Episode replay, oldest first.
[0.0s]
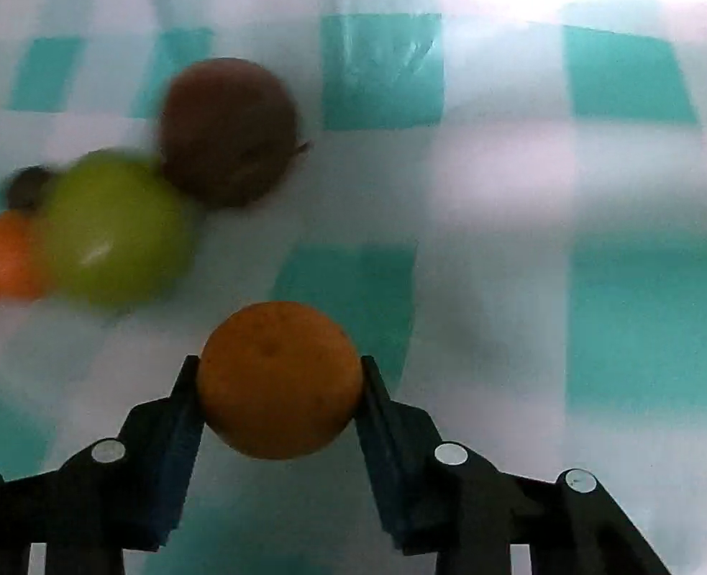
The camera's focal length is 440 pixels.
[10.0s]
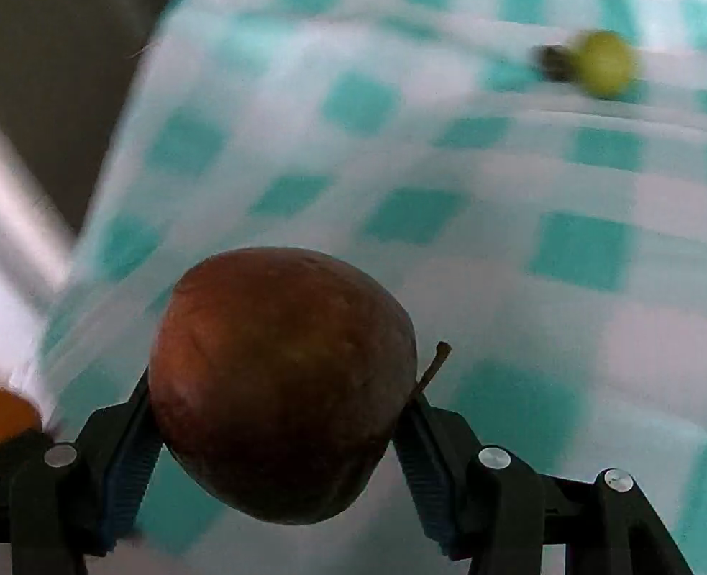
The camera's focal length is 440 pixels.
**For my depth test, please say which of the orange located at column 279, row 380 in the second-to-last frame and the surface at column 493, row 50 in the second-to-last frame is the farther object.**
The surface at column 493, row 50 in the second-to-last frame

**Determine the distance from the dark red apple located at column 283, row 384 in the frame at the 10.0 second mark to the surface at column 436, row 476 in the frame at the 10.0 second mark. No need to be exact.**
4 cm

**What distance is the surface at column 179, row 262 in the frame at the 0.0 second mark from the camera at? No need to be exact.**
16 cm

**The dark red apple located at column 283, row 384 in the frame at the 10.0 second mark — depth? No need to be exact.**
8 cm

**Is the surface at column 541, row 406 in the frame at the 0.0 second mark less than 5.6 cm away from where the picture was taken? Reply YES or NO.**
NO

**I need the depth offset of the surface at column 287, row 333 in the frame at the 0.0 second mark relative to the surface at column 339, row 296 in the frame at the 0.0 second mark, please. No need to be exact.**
-6 cm

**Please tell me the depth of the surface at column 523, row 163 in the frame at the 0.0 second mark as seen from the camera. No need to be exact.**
15 cm

